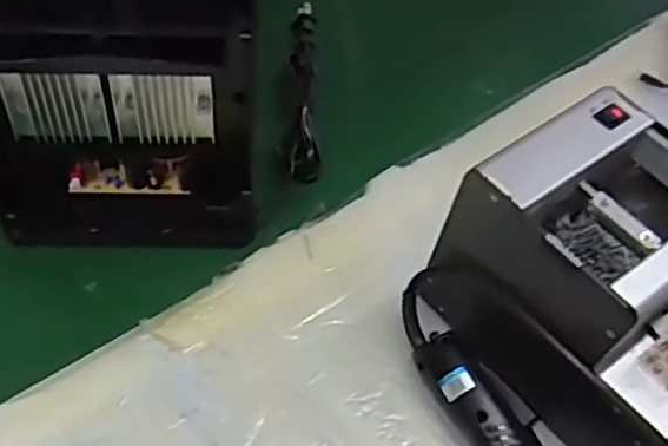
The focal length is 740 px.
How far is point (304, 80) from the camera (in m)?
0.65
